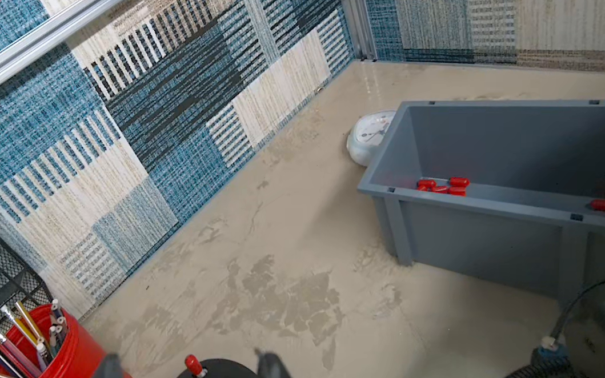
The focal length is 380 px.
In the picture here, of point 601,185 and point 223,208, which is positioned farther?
point 223,208

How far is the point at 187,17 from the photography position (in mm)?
608

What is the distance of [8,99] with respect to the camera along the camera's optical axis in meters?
0.43

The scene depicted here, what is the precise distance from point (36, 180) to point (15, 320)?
199 millimetres

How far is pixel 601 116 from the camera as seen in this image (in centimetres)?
45.5

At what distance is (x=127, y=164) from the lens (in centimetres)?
59.6

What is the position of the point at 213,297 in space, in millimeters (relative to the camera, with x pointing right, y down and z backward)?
(-129, 144, -547)

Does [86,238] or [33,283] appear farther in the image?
[86,238]

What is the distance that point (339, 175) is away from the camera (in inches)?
25.77

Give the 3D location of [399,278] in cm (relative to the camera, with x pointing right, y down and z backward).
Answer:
(10.2, 9.5, -50.0)

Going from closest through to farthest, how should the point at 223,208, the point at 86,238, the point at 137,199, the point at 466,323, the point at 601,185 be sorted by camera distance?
the point at 466,323
the point at 601,185
the point at 86,238
the point at 137,199
the point at 223,208

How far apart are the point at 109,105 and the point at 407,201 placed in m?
0.44

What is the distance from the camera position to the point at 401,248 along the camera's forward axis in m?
0.49

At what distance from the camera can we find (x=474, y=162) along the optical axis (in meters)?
0.55

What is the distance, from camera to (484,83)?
713 millimetres

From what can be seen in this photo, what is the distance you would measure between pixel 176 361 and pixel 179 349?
0.049 ft

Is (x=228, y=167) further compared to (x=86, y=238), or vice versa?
(x=228, y=167)

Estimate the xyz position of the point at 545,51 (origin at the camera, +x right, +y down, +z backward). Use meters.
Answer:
(0.374, -0.213, -0.739)

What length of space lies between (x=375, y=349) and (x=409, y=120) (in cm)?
25.9

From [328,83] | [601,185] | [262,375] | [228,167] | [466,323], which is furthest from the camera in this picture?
[328,83]

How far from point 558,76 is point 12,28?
77.5 cm

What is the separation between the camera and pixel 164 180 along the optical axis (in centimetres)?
65.4

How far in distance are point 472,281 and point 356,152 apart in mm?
238
